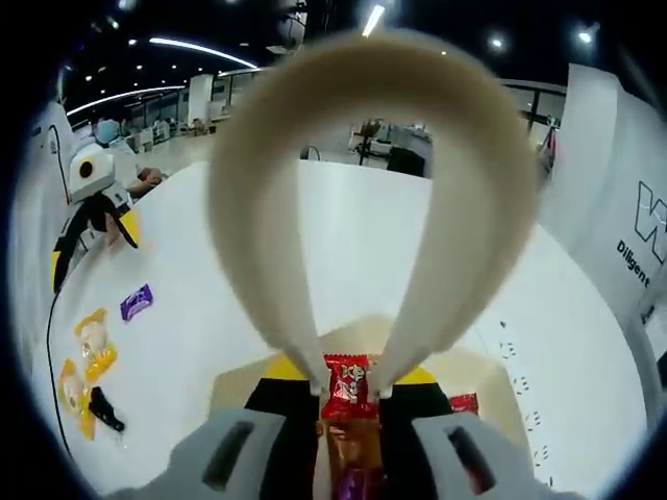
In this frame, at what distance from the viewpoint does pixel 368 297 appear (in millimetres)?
205

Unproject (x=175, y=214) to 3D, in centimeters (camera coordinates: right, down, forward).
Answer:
(-26.3, -7.0, 26.2)

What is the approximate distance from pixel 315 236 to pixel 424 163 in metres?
2.349

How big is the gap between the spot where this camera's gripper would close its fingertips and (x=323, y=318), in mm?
58

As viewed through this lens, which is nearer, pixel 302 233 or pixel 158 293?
pixel 158 293

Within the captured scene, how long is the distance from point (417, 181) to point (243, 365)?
57.8cm

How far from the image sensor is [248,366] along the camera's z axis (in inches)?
5.20

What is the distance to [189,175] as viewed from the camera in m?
0.393

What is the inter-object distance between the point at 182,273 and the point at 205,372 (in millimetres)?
114

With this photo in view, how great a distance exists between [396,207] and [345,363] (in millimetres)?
321

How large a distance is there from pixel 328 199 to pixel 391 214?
0.107 meters

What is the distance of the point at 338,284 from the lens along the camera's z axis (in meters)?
0.211

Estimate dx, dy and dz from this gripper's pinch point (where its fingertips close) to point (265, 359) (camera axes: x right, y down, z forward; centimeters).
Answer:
(-6.8, 1.7, 1.1)

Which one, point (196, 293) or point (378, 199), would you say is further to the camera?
point (378, 199)

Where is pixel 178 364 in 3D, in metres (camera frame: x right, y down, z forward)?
(-0.124, 0.078, 0.115)

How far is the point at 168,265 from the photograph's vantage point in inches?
7.30

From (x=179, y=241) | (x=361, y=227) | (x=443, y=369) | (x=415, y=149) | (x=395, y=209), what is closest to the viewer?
(x=443, y=369)

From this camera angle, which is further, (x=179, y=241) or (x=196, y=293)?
(x=179, y=241)

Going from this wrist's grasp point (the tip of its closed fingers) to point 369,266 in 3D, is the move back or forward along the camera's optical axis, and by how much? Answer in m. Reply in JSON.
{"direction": "forward", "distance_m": 0.113}

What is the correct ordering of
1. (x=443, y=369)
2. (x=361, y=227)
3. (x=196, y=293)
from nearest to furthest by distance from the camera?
(x=443, y=369) < (x=196, y=293) < (x=361, y=227)

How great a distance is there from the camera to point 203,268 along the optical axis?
194 millimetres

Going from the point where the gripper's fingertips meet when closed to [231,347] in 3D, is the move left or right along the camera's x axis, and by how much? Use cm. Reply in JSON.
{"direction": "left", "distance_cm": 9.6}

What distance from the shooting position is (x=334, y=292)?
203 mm

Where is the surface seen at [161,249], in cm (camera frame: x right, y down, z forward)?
(-22.5, -1.2, 20.0)

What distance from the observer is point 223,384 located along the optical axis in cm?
11.6

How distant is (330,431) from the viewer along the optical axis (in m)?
0.089

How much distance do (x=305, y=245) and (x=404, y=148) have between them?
265.3cm
